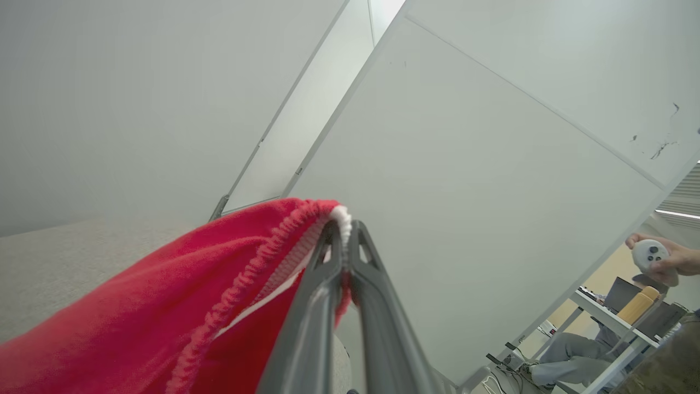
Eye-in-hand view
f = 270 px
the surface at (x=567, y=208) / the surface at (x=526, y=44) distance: 0.522 m.
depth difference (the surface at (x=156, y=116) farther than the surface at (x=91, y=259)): 0.316 m.
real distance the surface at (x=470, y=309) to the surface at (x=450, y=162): 0.499 m.
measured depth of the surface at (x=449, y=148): 0.850 m.
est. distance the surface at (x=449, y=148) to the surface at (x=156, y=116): 0.835 m.
